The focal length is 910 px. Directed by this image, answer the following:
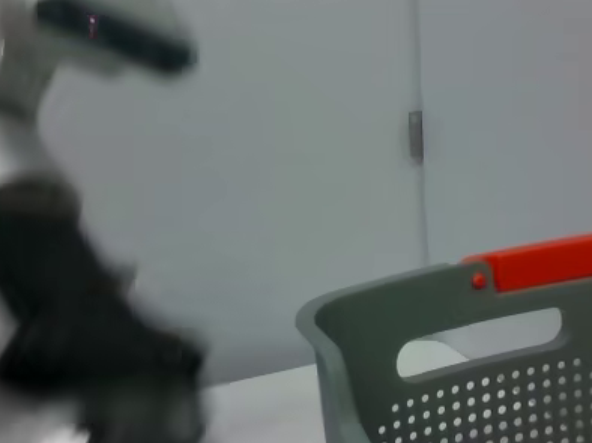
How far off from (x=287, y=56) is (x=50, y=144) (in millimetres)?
217

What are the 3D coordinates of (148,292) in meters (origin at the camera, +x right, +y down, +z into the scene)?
(-0.134, 0.064, 0.824)

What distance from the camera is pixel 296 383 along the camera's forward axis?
79.6 centimetres

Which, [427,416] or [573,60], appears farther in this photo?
[573,60]

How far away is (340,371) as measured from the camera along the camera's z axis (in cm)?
39.9

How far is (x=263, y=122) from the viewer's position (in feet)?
2.647

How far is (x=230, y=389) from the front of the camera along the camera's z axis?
79.7 centimetres

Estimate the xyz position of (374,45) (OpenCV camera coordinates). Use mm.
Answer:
(70, -157, 811)

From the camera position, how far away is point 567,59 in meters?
0.791

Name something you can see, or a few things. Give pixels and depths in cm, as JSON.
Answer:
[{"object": "bin", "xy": [504, 403], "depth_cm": 53.5}]

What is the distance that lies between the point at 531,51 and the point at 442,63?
75 mm

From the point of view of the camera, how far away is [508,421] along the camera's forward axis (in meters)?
0.539

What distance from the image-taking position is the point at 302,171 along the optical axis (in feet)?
2.719

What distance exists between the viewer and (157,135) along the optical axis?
30.94 inches

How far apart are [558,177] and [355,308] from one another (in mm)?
414

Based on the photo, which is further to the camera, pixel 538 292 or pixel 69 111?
pixel 69 111

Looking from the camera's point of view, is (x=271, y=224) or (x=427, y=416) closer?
(x=427, y=416)

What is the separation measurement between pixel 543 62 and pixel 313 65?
0.651 feet
